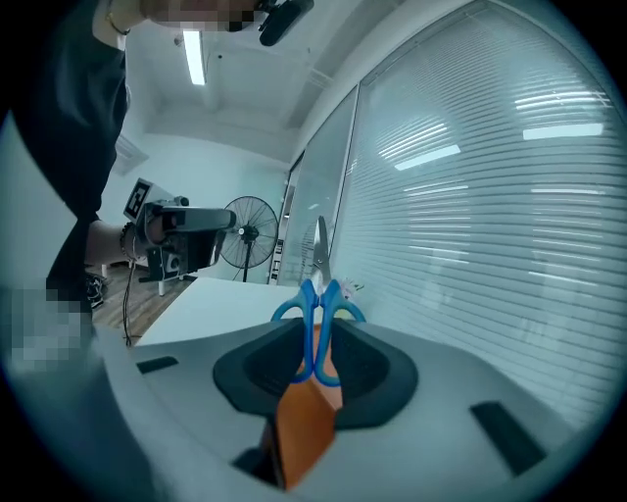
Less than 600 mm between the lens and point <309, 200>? no
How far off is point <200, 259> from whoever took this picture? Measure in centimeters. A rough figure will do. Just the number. 19
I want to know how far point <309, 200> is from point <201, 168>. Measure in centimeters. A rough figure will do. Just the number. 211
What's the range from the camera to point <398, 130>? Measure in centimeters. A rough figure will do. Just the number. 45
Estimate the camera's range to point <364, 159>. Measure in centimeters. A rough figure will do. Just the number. 63
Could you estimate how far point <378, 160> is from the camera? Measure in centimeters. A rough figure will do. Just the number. 54
